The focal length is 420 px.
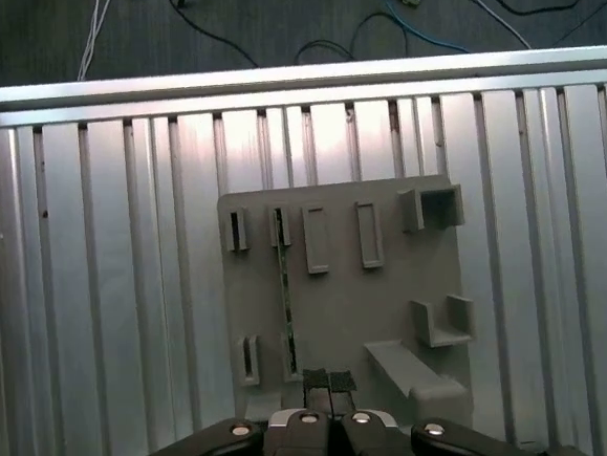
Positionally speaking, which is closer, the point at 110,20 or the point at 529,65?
the point at 529,65

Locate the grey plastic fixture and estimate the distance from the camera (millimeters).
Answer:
(386,298), 363 millimeters

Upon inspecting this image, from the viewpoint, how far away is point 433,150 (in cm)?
37.8

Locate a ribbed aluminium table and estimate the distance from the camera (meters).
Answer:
[93,287], 0.362 meters

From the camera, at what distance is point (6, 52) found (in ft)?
3.89

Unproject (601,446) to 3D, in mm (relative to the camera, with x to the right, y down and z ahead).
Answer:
(269, 197, 373)

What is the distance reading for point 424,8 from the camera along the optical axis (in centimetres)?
123.7

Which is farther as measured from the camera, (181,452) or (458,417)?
(458,417)

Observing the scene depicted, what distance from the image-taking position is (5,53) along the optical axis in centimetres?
118.7

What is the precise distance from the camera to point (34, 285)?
0.36m

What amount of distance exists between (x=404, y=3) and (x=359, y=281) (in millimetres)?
1155

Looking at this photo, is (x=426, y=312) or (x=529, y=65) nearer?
(x=426, y=312)

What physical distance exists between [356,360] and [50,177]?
0.31 m

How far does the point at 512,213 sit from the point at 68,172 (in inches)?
15.73

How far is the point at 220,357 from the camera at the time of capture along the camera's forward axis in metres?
0.36

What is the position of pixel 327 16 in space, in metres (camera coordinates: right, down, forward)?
(0.071, -0.624, 1.219)

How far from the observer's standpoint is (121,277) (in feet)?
1.18

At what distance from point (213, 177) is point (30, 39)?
120.1 centimetres

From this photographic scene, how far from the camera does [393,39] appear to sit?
122.8 cm
